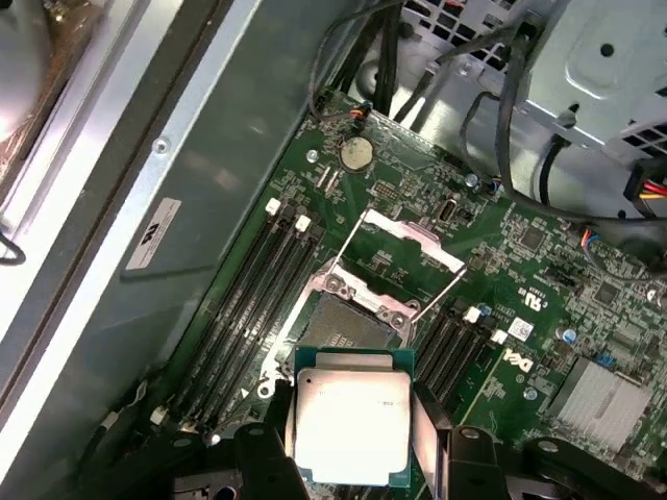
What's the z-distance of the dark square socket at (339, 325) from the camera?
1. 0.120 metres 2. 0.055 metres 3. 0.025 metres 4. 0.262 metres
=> 4.
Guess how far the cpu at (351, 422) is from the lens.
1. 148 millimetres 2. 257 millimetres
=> 1.
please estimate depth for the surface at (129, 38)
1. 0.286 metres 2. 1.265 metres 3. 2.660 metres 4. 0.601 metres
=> 1.
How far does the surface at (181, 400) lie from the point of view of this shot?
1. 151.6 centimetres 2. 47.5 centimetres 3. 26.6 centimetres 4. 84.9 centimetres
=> 3.
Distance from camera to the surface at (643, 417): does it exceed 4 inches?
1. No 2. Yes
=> 2.
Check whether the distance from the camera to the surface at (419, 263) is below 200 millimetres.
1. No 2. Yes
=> 1.
